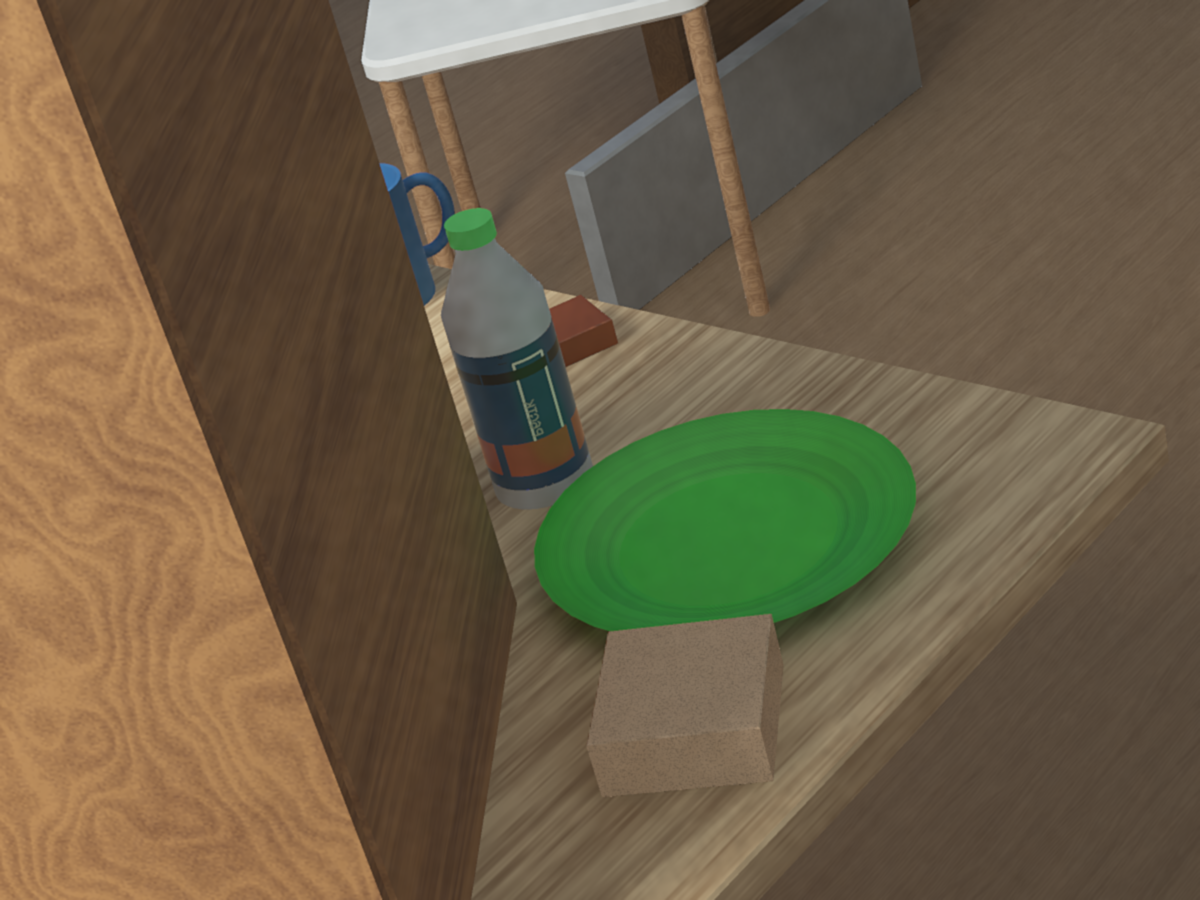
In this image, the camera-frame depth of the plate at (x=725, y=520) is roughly 1.41 m.
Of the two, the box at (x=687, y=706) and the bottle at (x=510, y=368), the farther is the bottle.
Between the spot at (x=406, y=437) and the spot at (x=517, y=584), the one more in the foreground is the spot at (x=406, y=437).
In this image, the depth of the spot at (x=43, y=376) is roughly 0.90 m.
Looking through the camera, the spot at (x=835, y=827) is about 2.14 m away.
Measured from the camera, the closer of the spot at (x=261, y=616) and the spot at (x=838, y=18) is the spot at (x=261, y=616).
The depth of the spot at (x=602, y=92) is 3.72 m.
